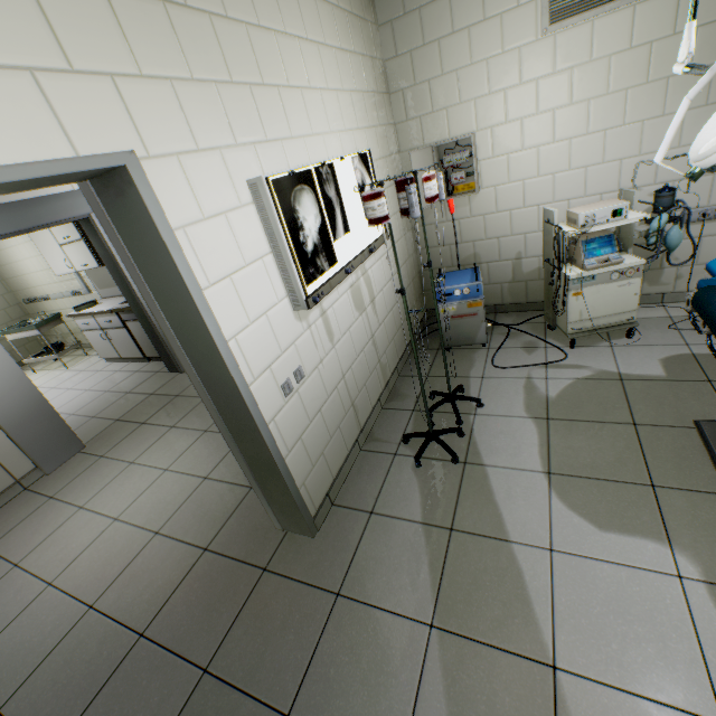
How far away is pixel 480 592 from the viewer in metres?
1.73

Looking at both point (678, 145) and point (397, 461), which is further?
point (678, 145)

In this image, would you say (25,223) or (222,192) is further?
(25,223)

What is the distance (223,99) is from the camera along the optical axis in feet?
5.28

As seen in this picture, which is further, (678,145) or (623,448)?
(678,145)

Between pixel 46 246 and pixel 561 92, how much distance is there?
21.9ft

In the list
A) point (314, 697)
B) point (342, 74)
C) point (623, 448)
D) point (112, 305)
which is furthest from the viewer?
point (112, 305)

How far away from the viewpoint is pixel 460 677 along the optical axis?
148 cm

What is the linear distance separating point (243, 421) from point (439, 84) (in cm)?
338

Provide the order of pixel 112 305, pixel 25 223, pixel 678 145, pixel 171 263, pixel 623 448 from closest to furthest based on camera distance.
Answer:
1. pixel 171 263
2. pixel 623 448
3. pixel 678 145
4. pixel 25 223
5. pixel 112 305

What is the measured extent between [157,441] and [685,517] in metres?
4.09

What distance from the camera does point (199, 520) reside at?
101 inches

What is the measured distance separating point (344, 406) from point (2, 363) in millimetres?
3237

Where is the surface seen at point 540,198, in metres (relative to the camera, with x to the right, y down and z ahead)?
(1.73, -1.51, 3.39)

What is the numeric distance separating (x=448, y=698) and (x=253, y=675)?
2.92 feet

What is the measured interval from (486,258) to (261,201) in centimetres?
283

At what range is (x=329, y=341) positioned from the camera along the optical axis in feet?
7.90

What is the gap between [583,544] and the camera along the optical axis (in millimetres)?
1796

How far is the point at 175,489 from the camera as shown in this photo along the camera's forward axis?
2920 mm

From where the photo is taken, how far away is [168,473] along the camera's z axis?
10.2 ft

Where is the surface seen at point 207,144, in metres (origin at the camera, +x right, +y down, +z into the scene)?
(-0.64, -0.91, 1.53)

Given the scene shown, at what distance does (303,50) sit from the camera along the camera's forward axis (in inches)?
85.3

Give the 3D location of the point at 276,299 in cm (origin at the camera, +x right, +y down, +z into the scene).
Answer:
(-44, -32, 193)
